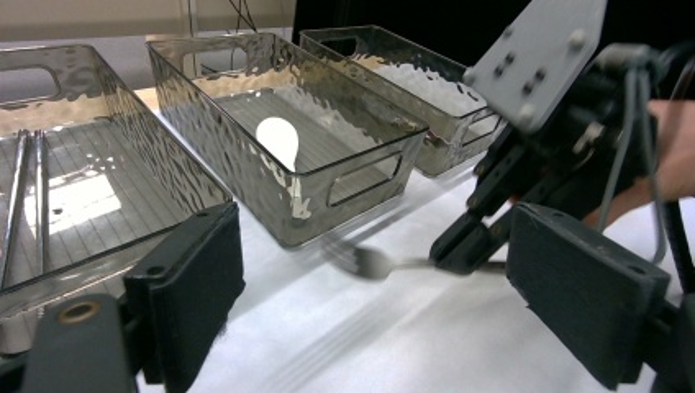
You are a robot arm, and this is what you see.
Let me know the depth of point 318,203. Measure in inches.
10.6 in

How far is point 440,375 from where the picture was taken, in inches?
8.9 in

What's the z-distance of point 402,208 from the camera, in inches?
13.7 in

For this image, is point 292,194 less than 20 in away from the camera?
Yes

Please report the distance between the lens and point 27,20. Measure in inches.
42.6 in

